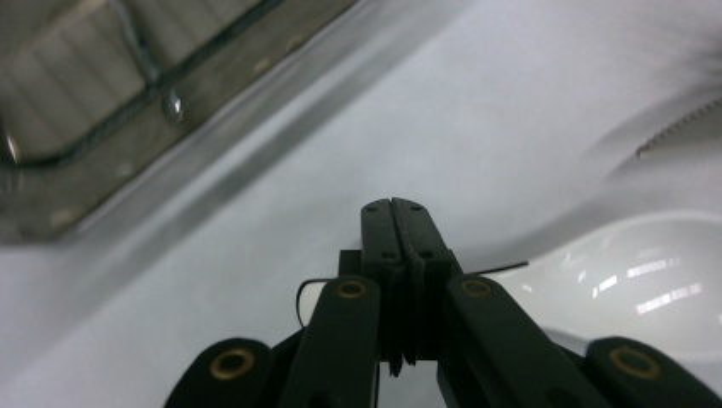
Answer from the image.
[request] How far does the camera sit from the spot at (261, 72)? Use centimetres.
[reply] 11.8 centimetres
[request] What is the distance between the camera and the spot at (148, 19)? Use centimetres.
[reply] 12.0 centimetres
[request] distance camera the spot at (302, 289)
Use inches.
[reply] 4.6 inches
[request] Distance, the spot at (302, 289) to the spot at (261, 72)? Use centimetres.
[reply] 7.1 centimetres
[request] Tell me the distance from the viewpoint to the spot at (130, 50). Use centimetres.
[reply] 11.9 centimetres
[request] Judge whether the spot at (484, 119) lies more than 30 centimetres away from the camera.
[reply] No
